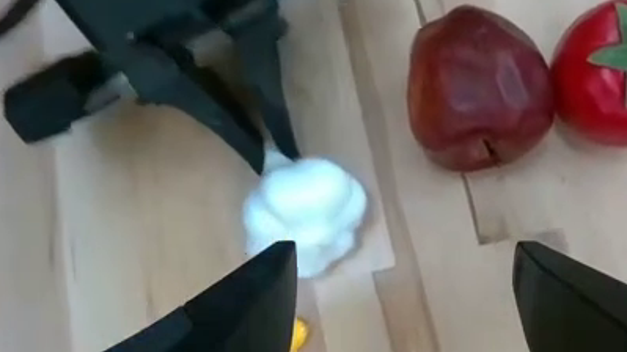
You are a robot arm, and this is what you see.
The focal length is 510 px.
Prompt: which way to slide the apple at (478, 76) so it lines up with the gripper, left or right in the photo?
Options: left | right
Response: left

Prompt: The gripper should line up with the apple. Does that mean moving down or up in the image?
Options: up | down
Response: up

